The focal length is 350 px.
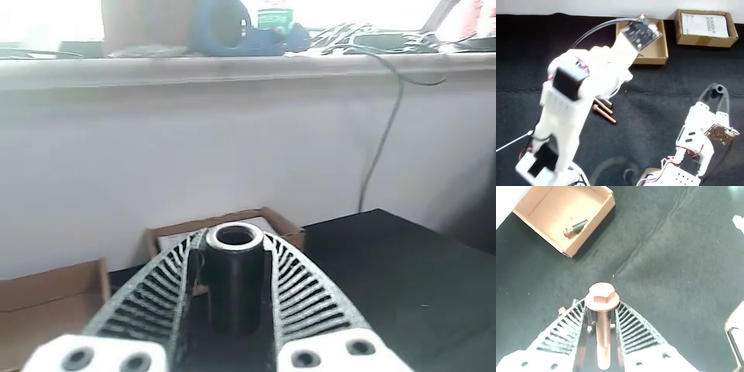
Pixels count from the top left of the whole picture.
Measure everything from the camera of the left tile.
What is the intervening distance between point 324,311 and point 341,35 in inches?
22.67

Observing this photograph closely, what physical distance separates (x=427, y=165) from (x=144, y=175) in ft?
1.733

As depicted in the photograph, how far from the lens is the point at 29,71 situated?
36.7 cm

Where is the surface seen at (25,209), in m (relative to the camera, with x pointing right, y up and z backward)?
(-0.254, -0.032, -0.410)

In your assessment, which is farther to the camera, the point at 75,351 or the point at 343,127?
the point at 343,127

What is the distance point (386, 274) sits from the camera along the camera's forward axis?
438 mm

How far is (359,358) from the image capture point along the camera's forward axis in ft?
0.252

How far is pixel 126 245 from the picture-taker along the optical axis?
46.8cm

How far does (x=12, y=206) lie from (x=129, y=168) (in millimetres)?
133

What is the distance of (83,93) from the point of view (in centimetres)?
41.0

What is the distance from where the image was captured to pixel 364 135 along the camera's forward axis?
0.591m

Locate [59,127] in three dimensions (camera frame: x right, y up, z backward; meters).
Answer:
(-0.213, 0.061, -0.408)

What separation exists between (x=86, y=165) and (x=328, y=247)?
0.347 m

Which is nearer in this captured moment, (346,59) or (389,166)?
(346,59)

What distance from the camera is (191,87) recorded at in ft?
1.490

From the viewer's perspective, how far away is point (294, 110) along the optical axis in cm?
52.5

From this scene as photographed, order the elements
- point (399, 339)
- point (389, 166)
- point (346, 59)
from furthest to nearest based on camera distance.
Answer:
1. point (389, 166)
2. point (346, 59)
3. point (399, 339)
